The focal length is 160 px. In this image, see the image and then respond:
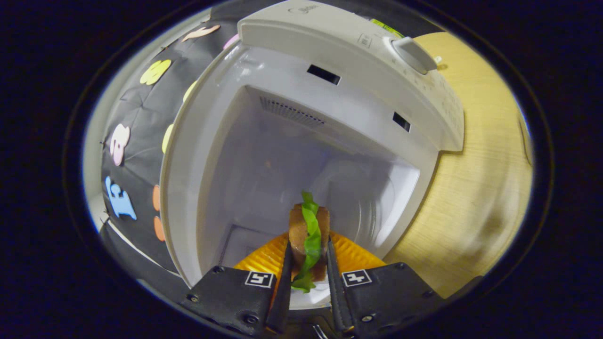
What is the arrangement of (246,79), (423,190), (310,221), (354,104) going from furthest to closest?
(423,190), (310,221), (354,104), (246,79)

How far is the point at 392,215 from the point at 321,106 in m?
0.146

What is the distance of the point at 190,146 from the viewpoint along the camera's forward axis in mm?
74

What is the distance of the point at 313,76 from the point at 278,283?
0.142 metres

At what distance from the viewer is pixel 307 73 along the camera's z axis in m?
0.076

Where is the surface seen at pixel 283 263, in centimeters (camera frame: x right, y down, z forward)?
(-1.3, 6.9, 8.3)

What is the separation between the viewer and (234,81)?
0.067 meters

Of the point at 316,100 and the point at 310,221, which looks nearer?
the point at 316,100

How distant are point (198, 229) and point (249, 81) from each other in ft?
0.434

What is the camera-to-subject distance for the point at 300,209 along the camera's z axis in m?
0.124

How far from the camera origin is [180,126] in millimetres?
67

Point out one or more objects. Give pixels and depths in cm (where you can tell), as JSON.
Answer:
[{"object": "sandwich", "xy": [308, 235], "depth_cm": 10.6}, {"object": "open microwave", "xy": [330, 118]}]

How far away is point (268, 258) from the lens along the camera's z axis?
0.286 ft

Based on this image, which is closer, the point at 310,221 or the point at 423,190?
the point at 310,221

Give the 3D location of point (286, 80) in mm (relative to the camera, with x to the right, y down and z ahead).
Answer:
(-10, -64, 76)

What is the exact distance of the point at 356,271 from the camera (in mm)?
64

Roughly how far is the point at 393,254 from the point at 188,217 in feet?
0.774

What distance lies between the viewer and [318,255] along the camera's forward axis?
0.095m
